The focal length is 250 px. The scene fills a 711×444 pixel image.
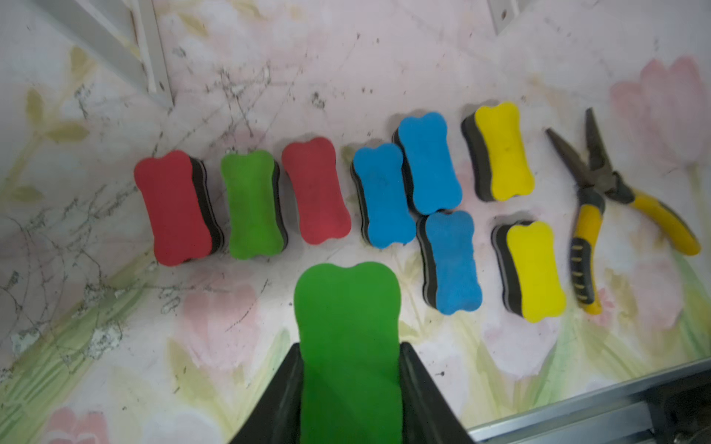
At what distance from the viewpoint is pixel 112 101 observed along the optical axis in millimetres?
187

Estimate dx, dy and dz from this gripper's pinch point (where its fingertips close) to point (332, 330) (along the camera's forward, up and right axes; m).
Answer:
(-0.010, 0.014, -0.006)

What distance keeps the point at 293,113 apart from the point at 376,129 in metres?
0.068

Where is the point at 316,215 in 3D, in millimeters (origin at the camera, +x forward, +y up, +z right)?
(178, 0, -24)

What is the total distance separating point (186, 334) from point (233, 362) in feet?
0.131

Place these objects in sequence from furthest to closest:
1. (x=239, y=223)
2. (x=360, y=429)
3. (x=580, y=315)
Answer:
(x=580, y=315) → (x=239, y=223) → (x=360, y=429)

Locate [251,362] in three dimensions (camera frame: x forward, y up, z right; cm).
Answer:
(18.8, -10.4, -7.5)

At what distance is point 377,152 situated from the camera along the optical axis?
185 millimetres

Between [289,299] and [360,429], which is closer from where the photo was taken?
[360,429]

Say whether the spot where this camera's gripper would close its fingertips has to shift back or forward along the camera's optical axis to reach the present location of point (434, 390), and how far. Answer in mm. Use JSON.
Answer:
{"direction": "back", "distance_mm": 25}

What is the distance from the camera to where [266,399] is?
6.7cm

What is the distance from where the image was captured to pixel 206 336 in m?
0.186

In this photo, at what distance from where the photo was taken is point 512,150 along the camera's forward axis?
194mm

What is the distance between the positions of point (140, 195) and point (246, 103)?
4.02 inches

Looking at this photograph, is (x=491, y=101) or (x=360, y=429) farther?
(x=491, y=101)

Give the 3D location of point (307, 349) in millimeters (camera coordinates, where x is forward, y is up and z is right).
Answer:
(84, -42, -15)

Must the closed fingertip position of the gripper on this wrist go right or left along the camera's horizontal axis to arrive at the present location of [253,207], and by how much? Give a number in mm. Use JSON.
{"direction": "left", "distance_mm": 68}

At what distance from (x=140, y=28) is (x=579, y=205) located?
36.7cm

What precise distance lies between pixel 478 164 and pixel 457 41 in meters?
0.104

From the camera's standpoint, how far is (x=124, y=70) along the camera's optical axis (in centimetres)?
15.2

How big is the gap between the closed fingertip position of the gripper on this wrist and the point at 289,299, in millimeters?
109

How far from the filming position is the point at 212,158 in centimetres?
19.2

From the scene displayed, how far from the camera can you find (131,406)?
17.9 centimetres

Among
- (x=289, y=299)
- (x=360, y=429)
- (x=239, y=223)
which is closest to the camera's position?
(x=360, y=429)

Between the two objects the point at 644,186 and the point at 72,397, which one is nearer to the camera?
the point at 72,397

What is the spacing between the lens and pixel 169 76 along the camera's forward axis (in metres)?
0.192
